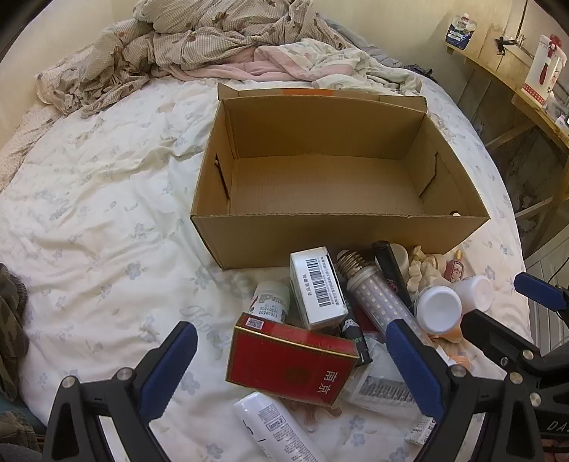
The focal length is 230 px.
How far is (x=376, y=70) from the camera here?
0.481 metres

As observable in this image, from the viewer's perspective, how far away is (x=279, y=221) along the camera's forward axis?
0.497 ft

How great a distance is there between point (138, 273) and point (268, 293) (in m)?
0.142

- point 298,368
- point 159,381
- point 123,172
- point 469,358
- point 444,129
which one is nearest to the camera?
point 159,381

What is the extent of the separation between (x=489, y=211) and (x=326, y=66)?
1.396 ft

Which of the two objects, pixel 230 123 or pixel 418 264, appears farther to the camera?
pixel 230 123

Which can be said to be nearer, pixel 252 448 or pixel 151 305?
pixel 252 448

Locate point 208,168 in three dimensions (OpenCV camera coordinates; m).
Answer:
(-0.062, -0.052, 0.181)

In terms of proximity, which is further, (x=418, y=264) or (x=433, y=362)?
(x=418, y=264)

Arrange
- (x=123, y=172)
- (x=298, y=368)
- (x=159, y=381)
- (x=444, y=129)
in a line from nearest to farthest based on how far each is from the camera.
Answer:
(x=159, y=381) < (x=298, y=368) < (x=123, y=172) < (x=444, y=129)

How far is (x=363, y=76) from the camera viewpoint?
1.555 feet

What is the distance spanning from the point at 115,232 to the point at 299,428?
0.276m

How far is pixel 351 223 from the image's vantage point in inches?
6.12

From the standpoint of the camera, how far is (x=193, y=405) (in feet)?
0.493

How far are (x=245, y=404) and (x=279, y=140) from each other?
10.67 inches

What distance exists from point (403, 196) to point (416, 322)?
0.173 m

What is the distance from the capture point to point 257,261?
19.8 cm

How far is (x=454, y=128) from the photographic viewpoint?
40.8cm

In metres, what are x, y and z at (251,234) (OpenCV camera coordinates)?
(-0.023, 0.002, 0.163)

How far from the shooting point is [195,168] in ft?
0.889

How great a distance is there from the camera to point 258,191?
0.259 metres

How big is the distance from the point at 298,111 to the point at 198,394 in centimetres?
29.9

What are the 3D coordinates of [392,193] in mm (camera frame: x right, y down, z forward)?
(132, -49, 265)
